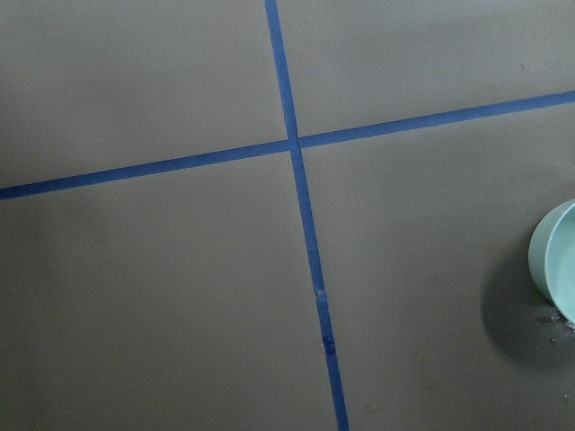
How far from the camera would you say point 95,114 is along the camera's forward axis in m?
0.360

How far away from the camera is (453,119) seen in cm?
35.9

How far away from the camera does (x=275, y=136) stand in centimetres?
36.0

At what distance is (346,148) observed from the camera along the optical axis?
1.181ft

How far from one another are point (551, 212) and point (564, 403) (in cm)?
17.1

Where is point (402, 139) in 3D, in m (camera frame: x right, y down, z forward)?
(0.098, -0.067, 0.359)

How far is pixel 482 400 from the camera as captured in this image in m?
0.368

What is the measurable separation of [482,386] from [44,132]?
1.452 feet

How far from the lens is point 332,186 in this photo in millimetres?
361

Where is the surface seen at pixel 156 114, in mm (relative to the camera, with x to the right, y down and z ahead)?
(-113, -89, 359)

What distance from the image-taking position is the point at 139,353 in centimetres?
36.8

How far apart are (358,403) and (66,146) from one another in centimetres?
34.0

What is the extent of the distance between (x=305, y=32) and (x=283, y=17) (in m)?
0.023

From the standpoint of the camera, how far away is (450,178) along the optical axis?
0.361 metres

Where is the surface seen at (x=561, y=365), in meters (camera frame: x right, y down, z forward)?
(0.241, 0.130, 0.367)

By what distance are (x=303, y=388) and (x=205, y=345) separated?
0.309 ft

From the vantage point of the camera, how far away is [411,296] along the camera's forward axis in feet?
1.198

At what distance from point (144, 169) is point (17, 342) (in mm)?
191
